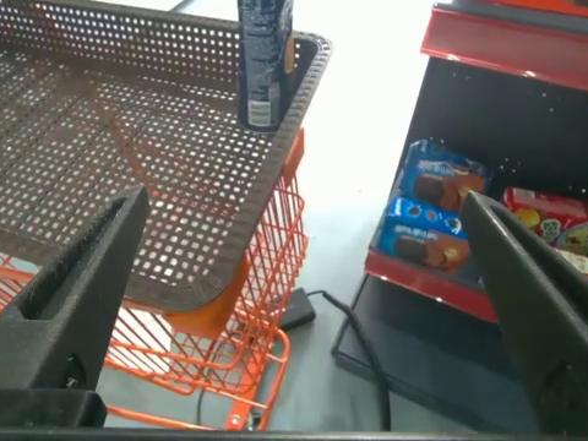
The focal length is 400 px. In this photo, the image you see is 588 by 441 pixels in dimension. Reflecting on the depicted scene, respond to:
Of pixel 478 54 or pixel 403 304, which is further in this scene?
pixel 403 304

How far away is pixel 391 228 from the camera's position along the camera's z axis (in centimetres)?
65.0

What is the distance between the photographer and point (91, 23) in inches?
19.78

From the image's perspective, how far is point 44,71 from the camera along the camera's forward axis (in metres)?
0.52

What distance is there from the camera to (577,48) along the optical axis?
1.158ft

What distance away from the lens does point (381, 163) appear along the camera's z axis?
1.56 m

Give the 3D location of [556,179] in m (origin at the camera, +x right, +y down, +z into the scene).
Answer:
(0.436, -0.068, 0.687)

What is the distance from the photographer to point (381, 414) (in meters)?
0.99

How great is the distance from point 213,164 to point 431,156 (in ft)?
1.45

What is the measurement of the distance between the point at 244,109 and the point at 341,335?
754 mm

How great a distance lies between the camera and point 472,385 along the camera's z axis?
0.97 metres

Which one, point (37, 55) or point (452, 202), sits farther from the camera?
point (452, 202)

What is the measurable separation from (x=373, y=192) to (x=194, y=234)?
3.877 ft

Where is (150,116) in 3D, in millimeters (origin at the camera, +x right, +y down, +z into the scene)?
(-171, -123, 470)

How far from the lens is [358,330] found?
1.02 metres

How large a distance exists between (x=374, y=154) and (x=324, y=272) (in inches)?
22.18

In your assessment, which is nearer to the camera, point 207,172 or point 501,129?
point 207,172
